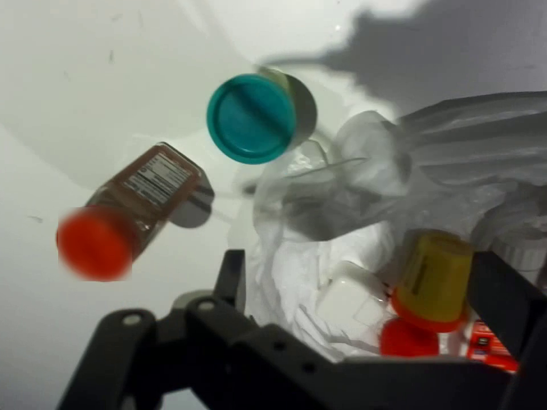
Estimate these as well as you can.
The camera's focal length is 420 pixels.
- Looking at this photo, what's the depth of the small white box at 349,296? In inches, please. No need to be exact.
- Roughly 13 in
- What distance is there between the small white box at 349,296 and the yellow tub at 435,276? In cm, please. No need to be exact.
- Roughly 8 cm
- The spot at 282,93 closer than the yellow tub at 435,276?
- Yes
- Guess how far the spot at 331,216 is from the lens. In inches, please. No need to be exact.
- Roughly 9 in
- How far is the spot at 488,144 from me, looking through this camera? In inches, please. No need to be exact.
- Roughly 9 in
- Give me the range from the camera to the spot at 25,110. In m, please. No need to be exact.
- Roughly 0.33 m
